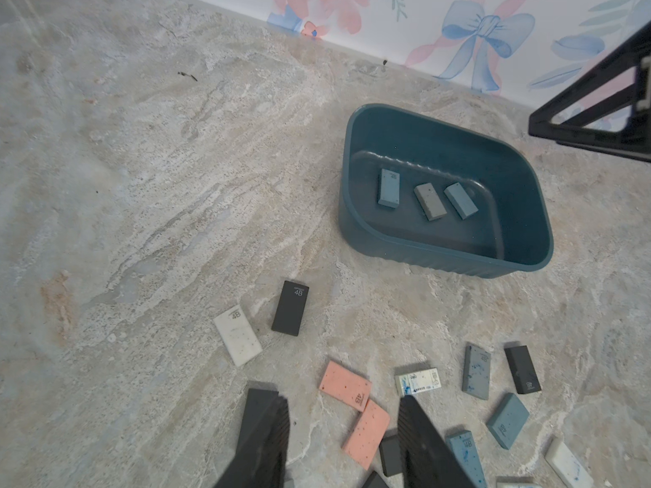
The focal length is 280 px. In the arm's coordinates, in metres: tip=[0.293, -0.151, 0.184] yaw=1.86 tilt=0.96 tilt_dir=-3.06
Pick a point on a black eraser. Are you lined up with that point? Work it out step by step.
Black eraser: pixel (391, 454)
Going straight down, the gripper lands at: (290, 399)
Gap right in the picture ≈ 0.088 m
Gap up in the picture ≈ -0.039 m
Picture right, in the arm's axes = (cos(yaw), sin(yaw)) = (cos(1.86), sin(1.86)) = (-0.285, 0.958)
Picture up, in the arm's axes = (-sin(yaw), cos(yaw)) = (-0.958, -0.285)
Move = gap right * picture right + gap up * picture up = 0.088 * (-0.285, 0.958) + (-0.039) * (-0.958, -0.285) = (0.012, 0.095) m
New position = tip + move = (0.293, -0.151) + (0.012, 0.095) = (0.305, -0.056) m
Distance to move = sqrt(0.012^2 + 0.095^2) = 0.096 m
Lined up (within 0.02 m)? 0.096 >= 0.02, so no
